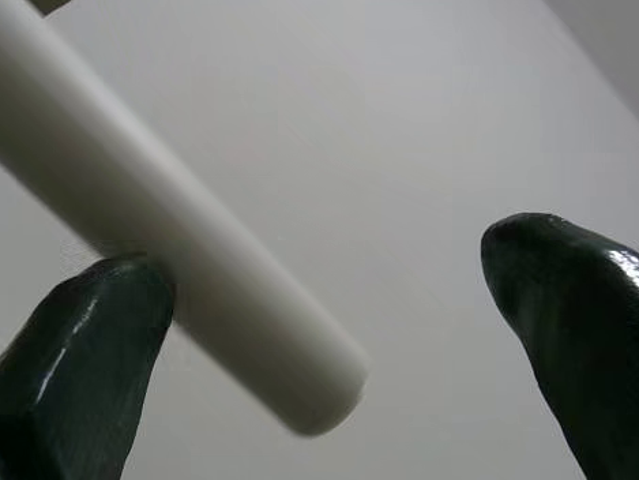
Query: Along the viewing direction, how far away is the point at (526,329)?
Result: 9.4 cm
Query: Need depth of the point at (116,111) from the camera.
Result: 8.9 cm
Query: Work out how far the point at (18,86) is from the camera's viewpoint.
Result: 8.3 cm
